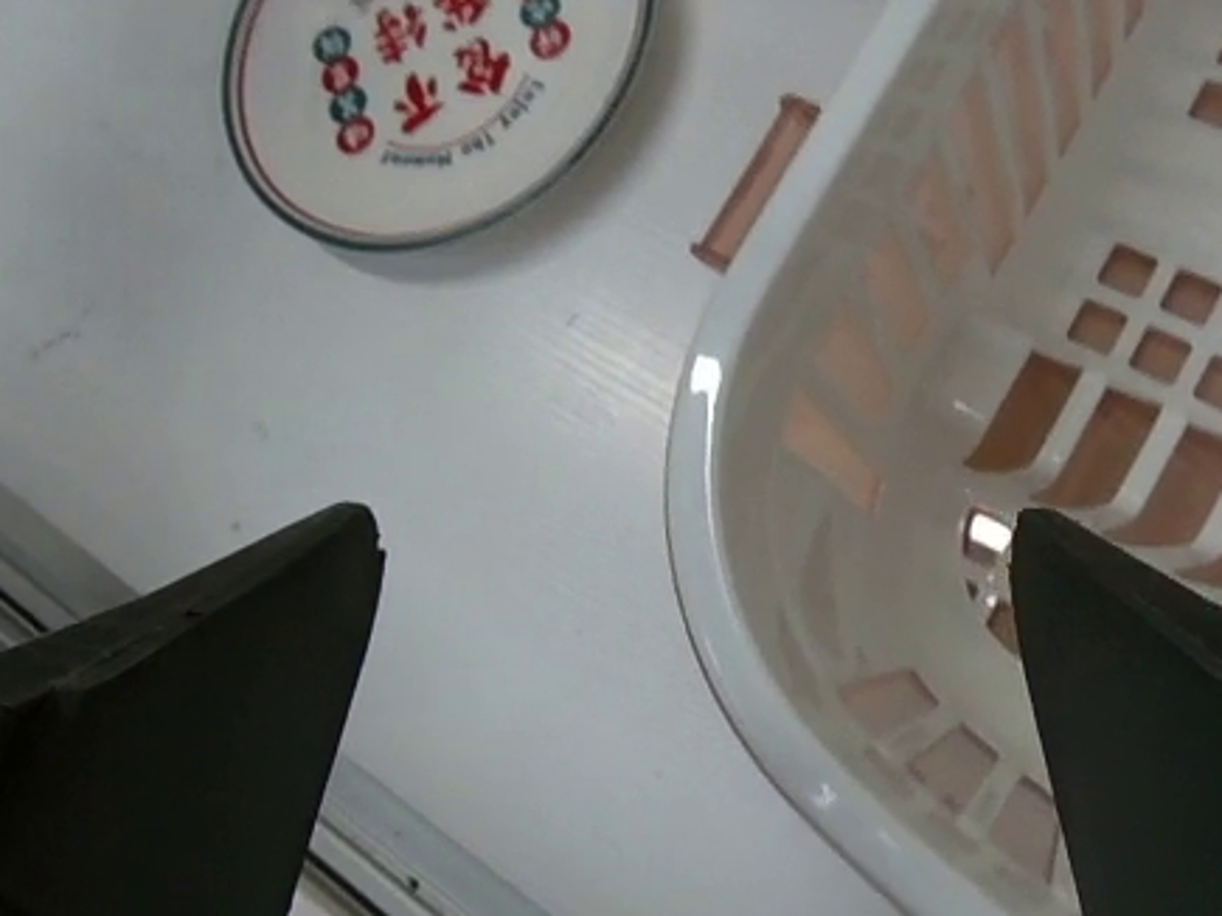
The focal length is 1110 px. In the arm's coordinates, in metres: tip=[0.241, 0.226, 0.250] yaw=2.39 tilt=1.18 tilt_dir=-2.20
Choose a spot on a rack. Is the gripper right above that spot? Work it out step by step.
Rack: at (903, 60)
Going straight down, the gripper lands at: (912, 637)
Error right in the image ≈ 0.024 m
Error up in the image ≈ 0.109 m
Image right, in the arm's axes = (cos(yaw), sin(yaw)) = (cos(2.39), sin(2.39)) = (-0.731, 0.683)
Image up, in the arm's axes = (-sin(yaw), cos(yaw)) = (-0.683, -0.731)
Move = error right * image right + error up * image up = 0.024 * (-0.731, 0.683) + 0.109 * (-0.683, -0.731) = (-0.092, -0.063) m
Goal = tip + move = (0.241, 0.226) + (-0.092, -0.063) = (0.149, 0.163) m
Distance to move = sqrt((-0.092)^2 + (-0.063)^2) = 0.112 m
Lined up (within 0.02 m)? 0.112 >= 0.02, so no
